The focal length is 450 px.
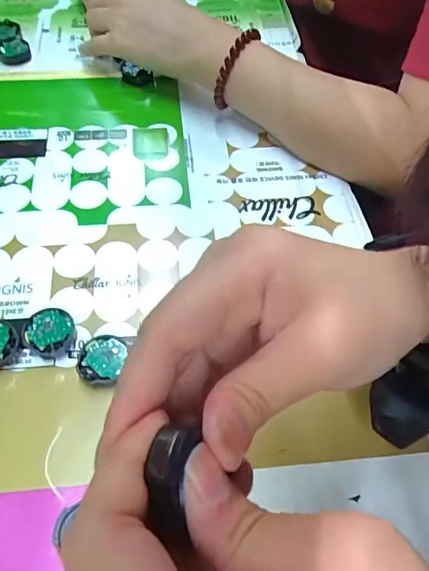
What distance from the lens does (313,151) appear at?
0.35 meters

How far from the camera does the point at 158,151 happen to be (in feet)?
1.21

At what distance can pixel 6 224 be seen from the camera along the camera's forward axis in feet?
1.05

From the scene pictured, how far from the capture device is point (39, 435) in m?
0.24

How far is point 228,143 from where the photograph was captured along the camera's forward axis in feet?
1.23

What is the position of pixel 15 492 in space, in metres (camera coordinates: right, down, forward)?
(-0.102, 0.106, 0.228)

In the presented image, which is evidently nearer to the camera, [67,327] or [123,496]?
[123,496]

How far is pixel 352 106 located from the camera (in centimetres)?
33.6

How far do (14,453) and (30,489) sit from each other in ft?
0.07

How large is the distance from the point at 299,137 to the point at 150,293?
17.1cm

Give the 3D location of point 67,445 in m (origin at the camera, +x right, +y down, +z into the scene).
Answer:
(-0.079, 0.086, 0.241)

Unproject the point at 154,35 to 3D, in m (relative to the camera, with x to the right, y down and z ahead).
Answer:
(-0.047, -0.198, 0.360)

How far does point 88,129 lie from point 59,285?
0.15 meters

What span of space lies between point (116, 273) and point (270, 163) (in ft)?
0.51

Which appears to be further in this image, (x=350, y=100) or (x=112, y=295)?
(x=350, y=100)

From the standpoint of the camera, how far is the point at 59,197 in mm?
336

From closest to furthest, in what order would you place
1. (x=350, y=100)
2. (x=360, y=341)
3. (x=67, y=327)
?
(x=360, y=341), (x=67, y=327), (x=350, y=100)

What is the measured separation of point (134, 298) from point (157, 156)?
13.3cm

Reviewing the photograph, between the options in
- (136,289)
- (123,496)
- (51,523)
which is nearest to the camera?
(123,496)

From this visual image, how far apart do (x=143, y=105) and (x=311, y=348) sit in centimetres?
33.6

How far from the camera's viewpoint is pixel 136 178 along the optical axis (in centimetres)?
34.8

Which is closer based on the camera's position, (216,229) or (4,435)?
(4,435)

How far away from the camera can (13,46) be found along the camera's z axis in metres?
0.42
